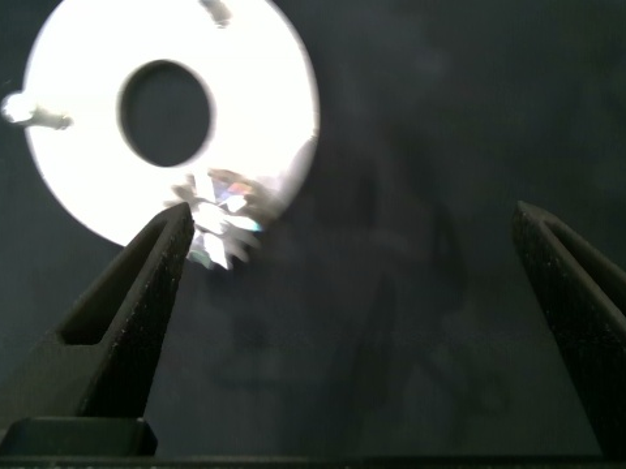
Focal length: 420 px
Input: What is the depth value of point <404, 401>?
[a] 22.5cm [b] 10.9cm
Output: a
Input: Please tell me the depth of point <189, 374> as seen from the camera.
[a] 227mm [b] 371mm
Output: a
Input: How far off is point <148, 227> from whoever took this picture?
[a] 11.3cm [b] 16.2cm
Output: a
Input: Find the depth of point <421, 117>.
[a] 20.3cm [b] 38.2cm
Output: a
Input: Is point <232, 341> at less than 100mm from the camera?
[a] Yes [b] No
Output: b
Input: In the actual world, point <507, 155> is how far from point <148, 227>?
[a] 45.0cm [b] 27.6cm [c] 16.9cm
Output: c
